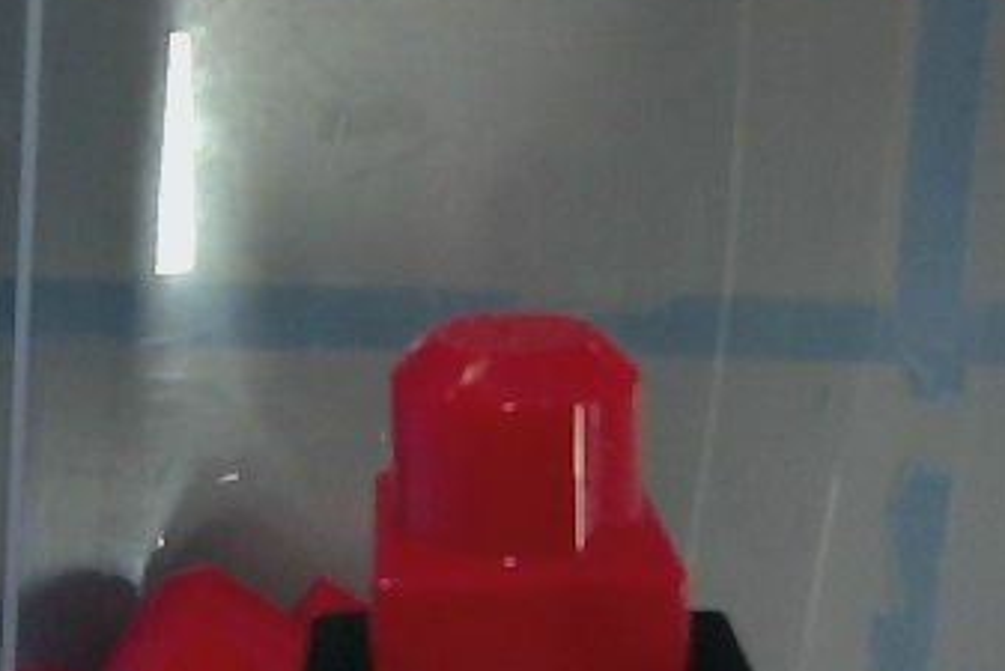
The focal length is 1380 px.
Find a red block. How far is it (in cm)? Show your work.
Position in the image: (532, 583)
Endpoints: (371, 612), (687, 612)
Apparent span = 687 − 371 = 316 px
Physical span ≈ 3.1 cm
Depth = focal length × physical span / apparent span = 1380 × 3.1 / 316 = 13.5 cm
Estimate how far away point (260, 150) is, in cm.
20.4
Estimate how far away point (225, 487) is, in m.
0.21
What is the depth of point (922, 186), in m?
0.21
